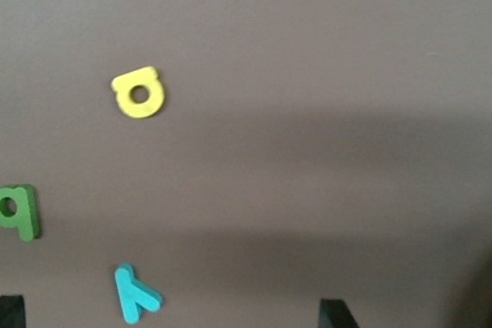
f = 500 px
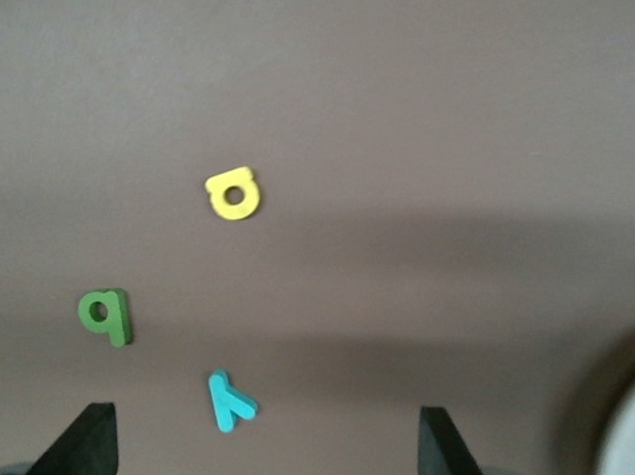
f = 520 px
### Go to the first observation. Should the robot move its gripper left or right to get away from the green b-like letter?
right

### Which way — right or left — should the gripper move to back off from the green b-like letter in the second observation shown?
right

